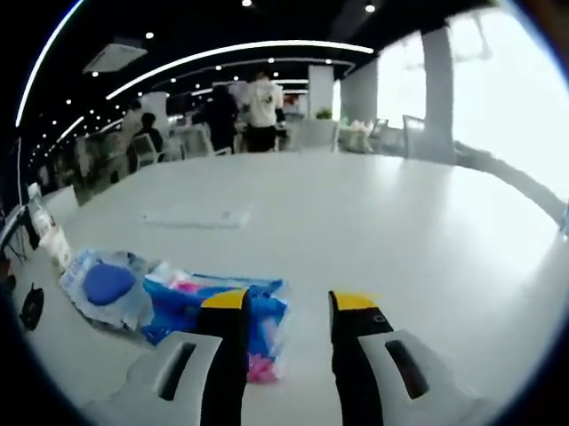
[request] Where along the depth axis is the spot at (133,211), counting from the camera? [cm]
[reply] 34.7
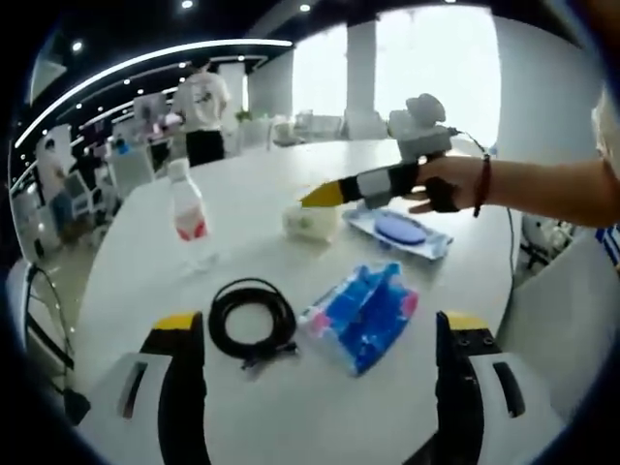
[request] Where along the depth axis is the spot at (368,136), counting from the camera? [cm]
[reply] 151.1
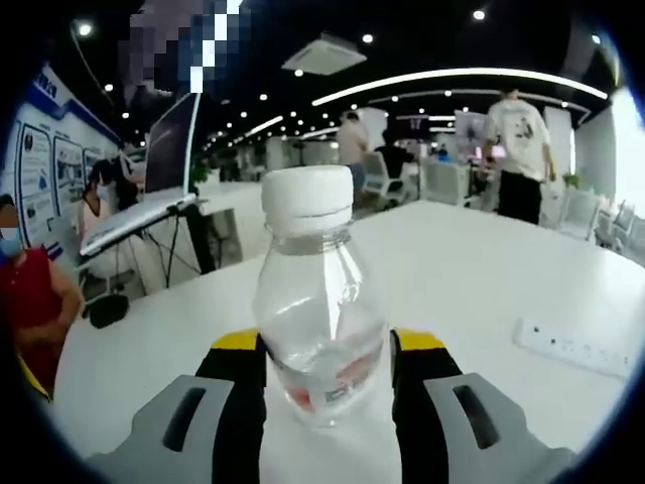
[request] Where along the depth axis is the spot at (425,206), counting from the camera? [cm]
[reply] 74.3
